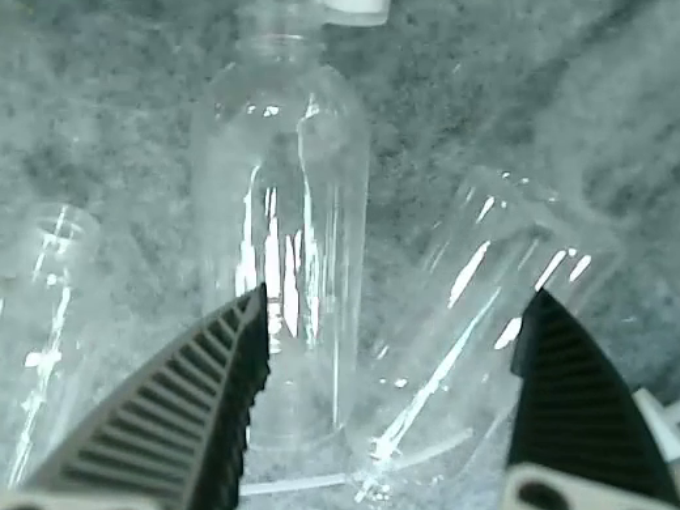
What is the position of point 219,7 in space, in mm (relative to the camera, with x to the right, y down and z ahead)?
(-29, -59, 139)

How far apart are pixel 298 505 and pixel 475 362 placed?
0.294 feet

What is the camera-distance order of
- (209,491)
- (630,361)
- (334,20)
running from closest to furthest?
(209,491)
(334,20)
(630,361)

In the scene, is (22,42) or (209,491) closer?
(209,491)

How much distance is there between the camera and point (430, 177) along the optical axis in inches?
6.35

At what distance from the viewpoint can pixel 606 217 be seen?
169mm

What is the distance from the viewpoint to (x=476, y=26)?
143 mm

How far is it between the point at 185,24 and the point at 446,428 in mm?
152

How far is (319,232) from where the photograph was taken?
0.168 metres

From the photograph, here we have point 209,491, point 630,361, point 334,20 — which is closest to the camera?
point 209,491

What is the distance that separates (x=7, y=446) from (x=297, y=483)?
10.5 cm

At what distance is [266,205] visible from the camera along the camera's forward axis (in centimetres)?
16.3

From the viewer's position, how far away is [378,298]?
18.0 cm

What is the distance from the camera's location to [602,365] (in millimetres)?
104

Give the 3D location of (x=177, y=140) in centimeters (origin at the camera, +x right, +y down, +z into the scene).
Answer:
(-4.3, -3.0, 15.4)

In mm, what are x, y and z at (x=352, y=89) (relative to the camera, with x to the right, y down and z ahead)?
(3, -42, 149)

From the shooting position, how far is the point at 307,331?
7.30 inches

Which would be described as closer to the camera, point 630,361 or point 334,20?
point 334,20

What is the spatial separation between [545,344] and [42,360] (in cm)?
15.9

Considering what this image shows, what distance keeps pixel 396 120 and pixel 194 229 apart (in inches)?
2.55

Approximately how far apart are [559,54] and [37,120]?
0.437 ft

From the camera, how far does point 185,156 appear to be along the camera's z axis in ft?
0.513

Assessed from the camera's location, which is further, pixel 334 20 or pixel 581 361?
pixel 334 20
